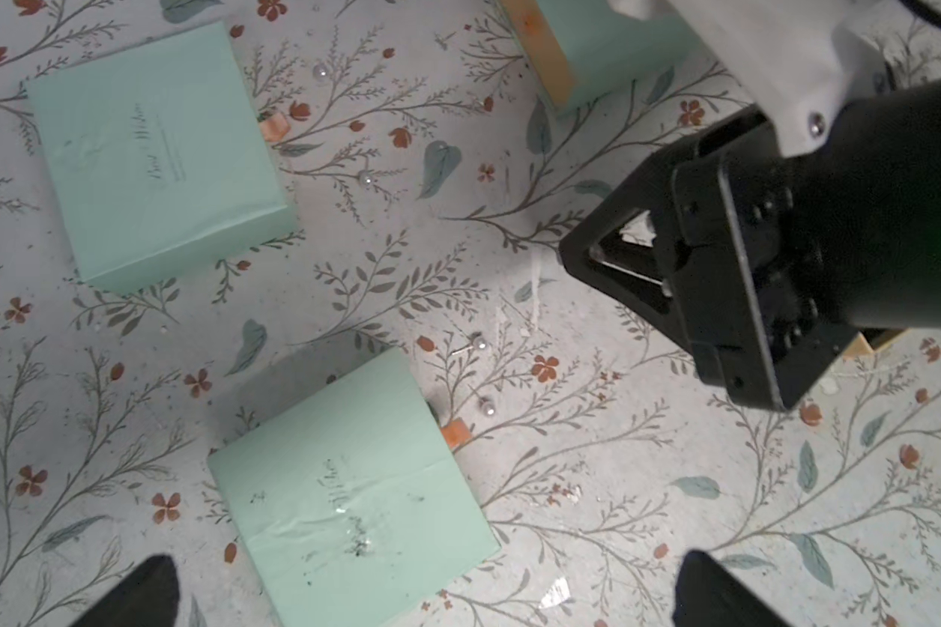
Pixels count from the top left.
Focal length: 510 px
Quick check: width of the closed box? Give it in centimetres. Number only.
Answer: 9.0
